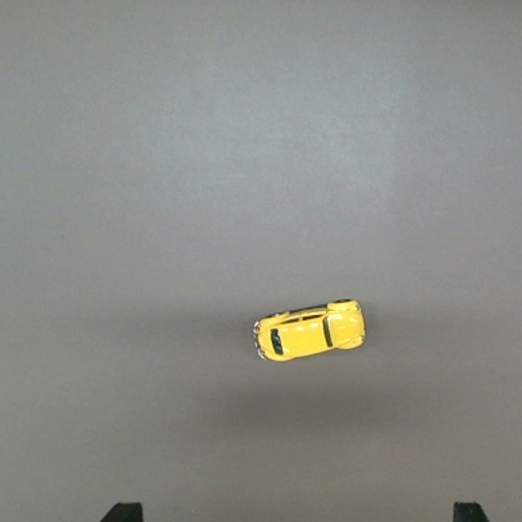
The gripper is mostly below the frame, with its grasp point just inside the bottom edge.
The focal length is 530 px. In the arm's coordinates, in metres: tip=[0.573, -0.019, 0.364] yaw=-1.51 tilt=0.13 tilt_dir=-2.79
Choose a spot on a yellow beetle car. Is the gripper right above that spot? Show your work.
Yellow beetle car: pixel (309, 330)
Spot straight below the gripper: (307, 298)
Gap right in the image ≈ 0.001 m
Gap up in the image ≈ -0.024 m
Image right, in the arm's axes = (cos(yaw), sin(yaw)) = (cos(-1.51), sin(-1.51)) = (0.061, -0.998)
Image up, in the arm's axes = (-sin(yaw), cos(yaw)) = (0.998, 0.061)
Move = gap right · image right + gap up · image up = 0.001 · (0.061, -0.998) + (-0.024) · (0.998, 0.061) = (-0.024, -0.002) m
New position = tip + move = (0.573, -0.019) + (-0.024, -0.002) = (0.549, -0.021) m
Distance to move = √((-0.024)² + (-0.002)²) = 0.024 m
Lined up (within 0.02 m)? 0.024 ≥ 0.02, so no
